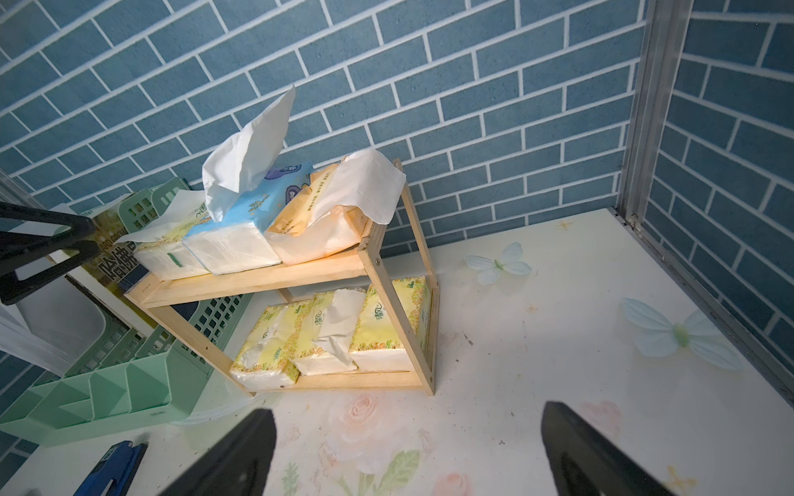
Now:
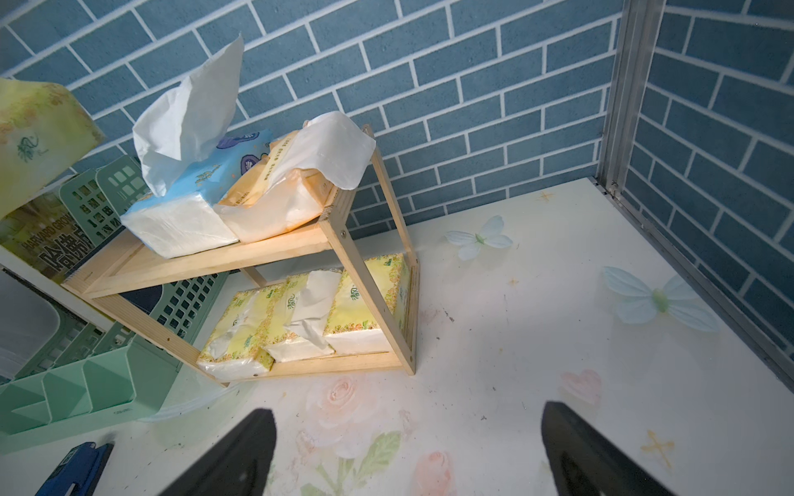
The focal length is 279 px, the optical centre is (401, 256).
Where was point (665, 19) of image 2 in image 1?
[682, 65]
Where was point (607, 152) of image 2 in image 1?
[626, 184]
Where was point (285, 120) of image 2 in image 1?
[320, 150]
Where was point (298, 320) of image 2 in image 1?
[325, 336]
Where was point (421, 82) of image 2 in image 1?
[446, 118]
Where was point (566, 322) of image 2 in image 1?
[585, 352]
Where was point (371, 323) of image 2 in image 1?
[394, 343]
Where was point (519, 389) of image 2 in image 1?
[537, 416]
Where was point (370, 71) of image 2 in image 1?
[399, 107]
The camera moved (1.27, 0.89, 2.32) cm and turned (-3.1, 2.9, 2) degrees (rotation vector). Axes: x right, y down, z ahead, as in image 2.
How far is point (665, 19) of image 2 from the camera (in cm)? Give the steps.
Match in image 1: (682, 65)
Lens distortion: small, but non-square pixels can throw off triangulation
Depth by eye ~ 35.3 cm
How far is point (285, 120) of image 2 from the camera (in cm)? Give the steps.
Match in image 1: (320, 150)
Lens distortion: small, but non-square pixels can throw off triangulation
Depth by eye ~ 46.6 cm
